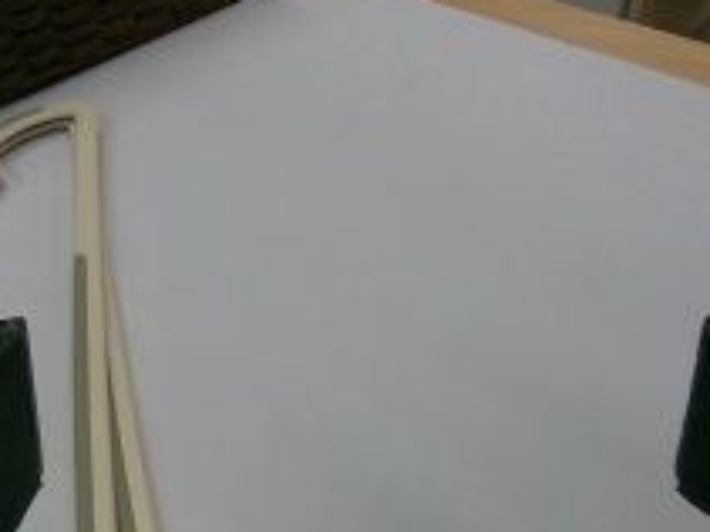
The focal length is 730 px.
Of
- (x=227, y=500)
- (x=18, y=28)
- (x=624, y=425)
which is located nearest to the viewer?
(x=227, y=500)

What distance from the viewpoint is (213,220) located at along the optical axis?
346 mm

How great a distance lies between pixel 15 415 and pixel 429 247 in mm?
259

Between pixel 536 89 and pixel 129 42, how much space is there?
25.6 centimetres

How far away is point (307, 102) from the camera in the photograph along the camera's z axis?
425mm

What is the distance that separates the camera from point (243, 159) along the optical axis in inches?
15.10

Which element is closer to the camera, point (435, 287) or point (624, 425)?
point (624, 425)

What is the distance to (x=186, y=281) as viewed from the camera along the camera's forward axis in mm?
315

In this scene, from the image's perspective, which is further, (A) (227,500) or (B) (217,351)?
(B) (217,351)

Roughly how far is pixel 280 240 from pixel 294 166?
58 mm

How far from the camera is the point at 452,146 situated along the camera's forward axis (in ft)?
1.280

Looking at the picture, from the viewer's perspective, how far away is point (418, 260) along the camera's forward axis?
32.5 cm

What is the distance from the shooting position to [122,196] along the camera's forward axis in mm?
361

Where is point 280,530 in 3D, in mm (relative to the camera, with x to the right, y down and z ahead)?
(-24, 85, 228)

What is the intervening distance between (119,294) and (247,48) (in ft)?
0.757

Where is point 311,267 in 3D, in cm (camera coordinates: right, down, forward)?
(-2.0, 0.1, 32.1)

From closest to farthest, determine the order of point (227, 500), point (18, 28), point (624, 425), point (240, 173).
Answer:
point (227, 500), point (624, 425), point (240, 173), point (18, 28)

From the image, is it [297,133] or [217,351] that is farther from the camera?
[297,133]

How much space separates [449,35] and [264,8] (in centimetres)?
13.4

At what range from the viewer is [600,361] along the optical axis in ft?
0.924

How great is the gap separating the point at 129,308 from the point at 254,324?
2.16 inches

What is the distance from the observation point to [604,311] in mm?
302

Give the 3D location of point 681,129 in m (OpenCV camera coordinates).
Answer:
(0.168, -0.070, 0.398)
